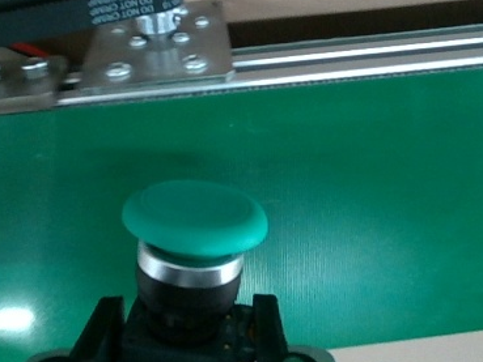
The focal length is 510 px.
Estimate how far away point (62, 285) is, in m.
0.203
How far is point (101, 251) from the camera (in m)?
0.193
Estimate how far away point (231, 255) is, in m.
0.138
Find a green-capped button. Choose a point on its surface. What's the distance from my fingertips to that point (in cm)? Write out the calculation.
Where the fingertips would meet: pixel (188, 323), depth ≈ 16.4 cm
Green-capped button: pixel (194, 218), depth ≈ 13.9 cm
Ahead = object depth - fingertip depth = 13.9 - 16.4 = -2.5 cm
Right of the fingertips ≈ 0.3 cm
Down from the fingertips ≈ -3.8 cm
Distance = sqrt(ahead^2 + right^2 + down^2) = sqrt((-2.5)^2 + 0.3^2 + (-3.8)^2) = 4.6 cm
